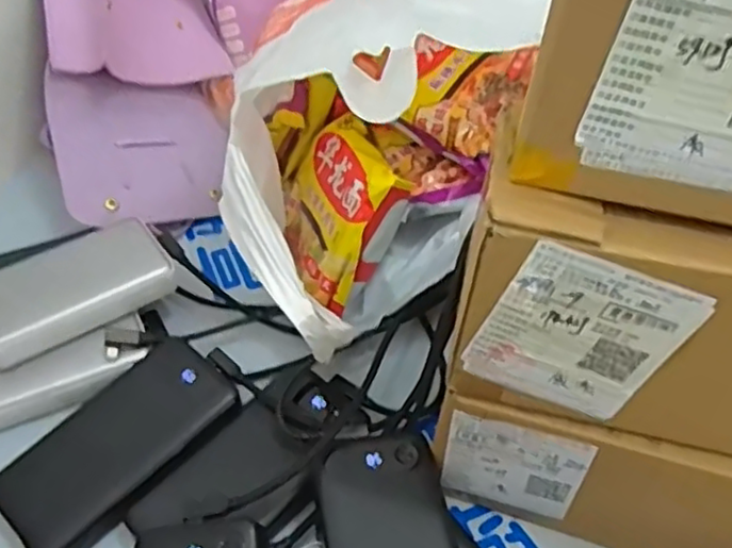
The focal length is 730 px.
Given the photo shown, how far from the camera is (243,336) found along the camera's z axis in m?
0.534

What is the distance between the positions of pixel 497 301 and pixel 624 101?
98 millimetres

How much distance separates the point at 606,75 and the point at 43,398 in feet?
1.306

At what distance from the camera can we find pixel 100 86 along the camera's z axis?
0.619 meters

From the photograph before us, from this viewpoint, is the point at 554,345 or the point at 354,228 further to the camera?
the point at 354,228

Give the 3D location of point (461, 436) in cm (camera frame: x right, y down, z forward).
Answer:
(5.3, 9.2, 41.3)

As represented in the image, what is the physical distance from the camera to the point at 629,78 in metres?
0.276

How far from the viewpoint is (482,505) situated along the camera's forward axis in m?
0.472

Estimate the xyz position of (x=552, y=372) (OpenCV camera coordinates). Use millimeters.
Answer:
(88, 48, 357)

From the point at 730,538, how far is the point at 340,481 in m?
0.215

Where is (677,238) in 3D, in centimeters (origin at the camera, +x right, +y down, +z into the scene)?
(12.5, -1.3, 30.8)

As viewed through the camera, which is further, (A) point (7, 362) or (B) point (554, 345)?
(A) point (7, 362)

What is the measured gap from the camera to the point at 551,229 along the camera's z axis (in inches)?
11.91

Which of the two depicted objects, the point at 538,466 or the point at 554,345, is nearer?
the point at 554,345

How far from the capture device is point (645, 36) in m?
0.265

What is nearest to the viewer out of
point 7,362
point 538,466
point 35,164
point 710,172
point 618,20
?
point 618,20

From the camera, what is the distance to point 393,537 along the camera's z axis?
1.338 ft

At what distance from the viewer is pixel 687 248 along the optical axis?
0.305m

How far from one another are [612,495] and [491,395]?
10.5 centimetres

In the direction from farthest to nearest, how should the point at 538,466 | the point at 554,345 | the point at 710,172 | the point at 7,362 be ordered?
the point at 7,362, the point at 538,466, the point at 554,345, the point at 710,172

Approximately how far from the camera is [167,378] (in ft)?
1.574

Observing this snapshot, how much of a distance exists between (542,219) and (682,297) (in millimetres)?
65

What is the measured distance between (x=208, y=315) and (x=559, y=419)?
0.286 metres
